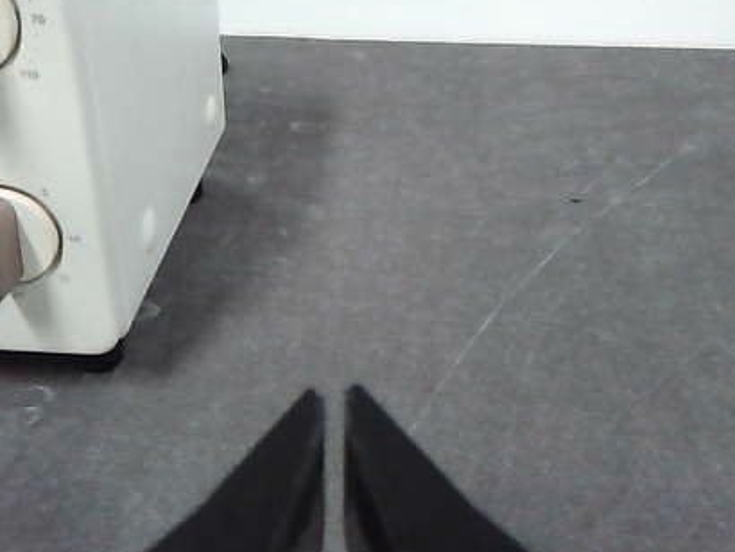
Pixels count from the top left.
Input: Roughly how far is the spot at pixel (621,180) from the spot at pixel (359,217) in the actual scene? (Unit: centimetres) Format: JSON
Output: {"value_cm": 16.1}
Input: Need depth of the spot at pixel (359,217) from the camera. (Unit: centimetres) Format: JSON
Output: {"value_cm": 43.5}
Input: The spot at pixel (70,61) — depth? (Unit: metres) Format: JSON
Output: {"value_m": 0.232}
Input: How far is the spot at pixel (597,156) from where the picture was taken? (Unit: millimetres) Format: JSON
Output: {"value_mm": 504}
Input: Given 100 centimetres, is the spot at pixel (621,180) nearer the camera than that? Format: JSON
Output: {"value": true}
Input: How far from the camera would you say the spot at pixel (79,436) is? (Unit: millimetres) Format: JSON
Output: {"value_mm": 296}
